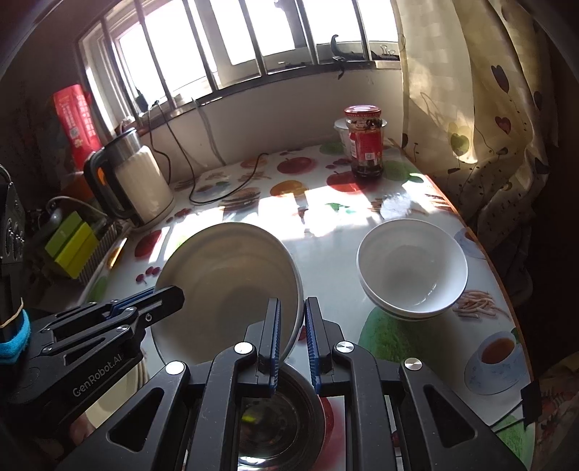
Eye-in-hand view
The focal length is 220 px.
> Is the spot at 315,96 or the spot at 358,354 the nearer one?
The spot at 358,354.
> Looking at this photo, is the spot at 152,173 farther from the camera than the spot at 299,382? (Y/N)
Y.
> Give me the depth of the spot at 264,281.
157 millimeters.
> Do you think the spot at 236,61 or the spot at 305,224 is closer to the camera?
The spot at 305,224.
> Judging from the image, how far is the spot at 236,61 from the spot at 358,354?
723 millimeters.
